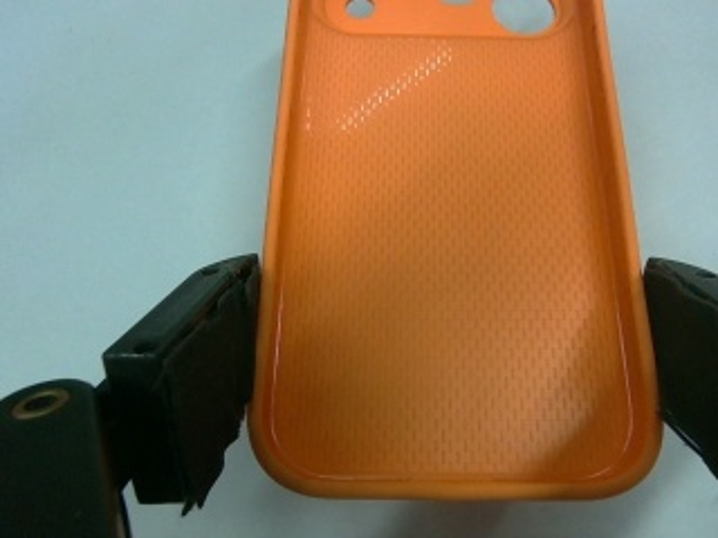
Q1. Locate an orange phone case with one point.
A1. column 449, row 256

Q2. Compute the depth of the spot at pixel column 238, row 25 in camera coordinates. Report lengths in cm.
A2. about 19.8 centimeters

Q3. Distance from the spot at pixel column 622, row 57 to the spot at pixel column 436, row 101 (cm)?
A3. about 9.5 centimeters

